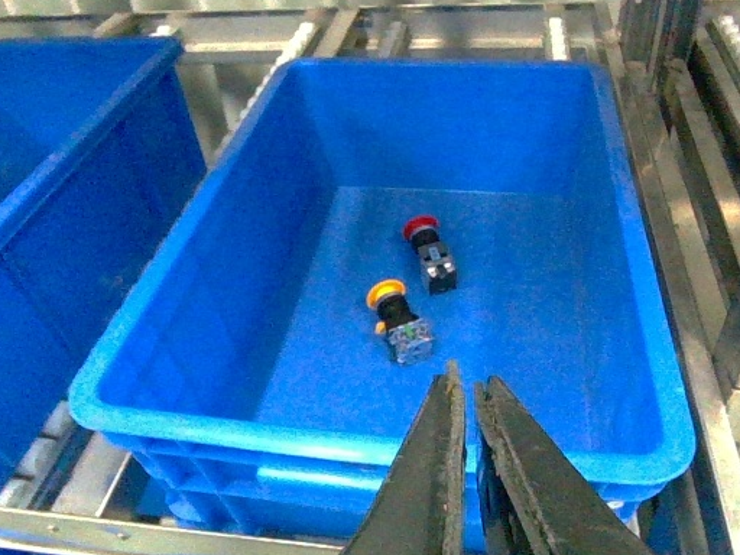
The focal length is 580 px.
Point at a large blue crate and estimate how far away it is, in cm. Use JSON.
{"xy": [240, 370], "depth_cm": 49.1}
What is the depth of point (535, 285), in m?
0.578
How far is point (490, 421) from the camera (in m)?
0.085
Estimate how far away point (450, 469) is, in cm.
7.4
